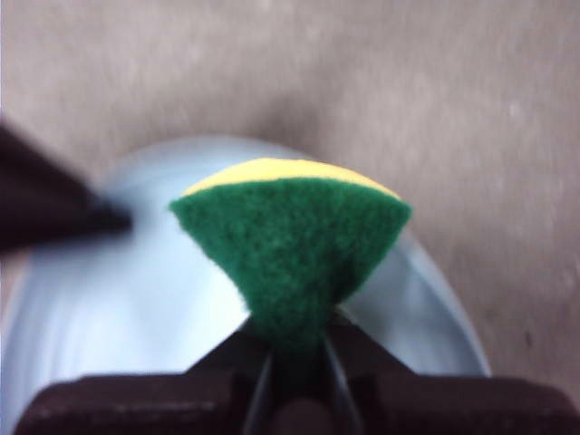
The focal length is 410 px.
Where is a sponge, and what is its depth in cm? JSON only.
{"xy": [299, 230], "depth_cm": 9.0}
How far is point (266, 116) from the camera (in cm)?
33.7
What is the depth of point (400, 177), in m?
0.299
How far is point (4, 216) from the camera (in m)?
0.139
